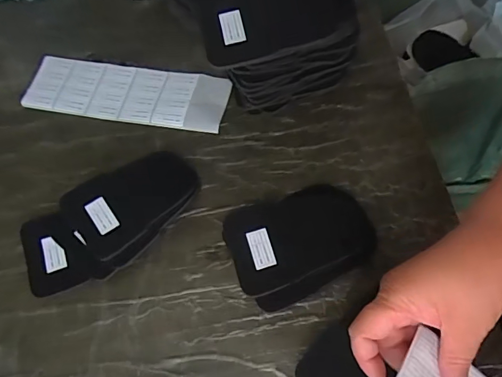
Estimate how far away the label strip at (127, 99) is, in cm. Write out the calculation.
Endpoints: (30, 82), (225, 107)
True span ≈ 24.4 cm
Span in the image = sqrt((225 - 30)^2 + (107 - 82)^2) = 197 px
Focal length ≈ 430 px
Distance = focal length * true span / span in the image = 430 * 24.4 / 197 = 53.3 cm
